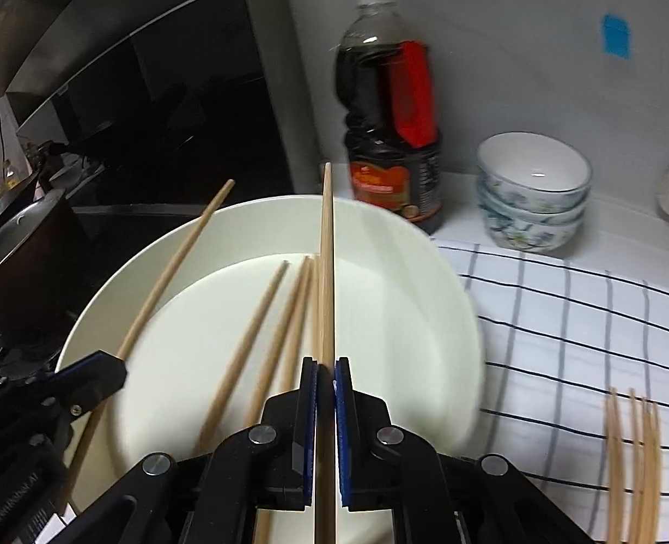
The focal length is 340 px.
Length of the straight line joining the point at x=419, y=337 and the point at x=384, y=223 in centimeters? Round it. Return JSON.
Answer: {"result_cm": 9}
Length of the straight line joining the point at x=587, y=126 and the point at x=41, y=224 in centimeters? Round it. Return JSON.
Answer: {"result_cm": 56}
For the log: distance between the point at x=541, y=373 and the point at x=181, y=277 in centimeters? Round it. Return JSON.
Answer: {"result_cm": 32}
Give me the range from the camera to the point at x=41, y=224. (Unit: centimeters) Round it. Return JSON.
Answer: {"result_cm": 22}
